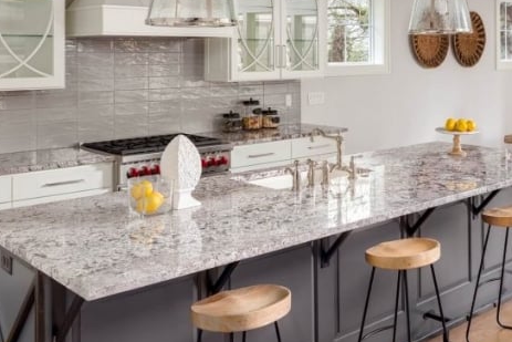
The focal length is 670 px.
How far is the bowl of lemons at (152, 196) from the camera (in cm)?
254.7
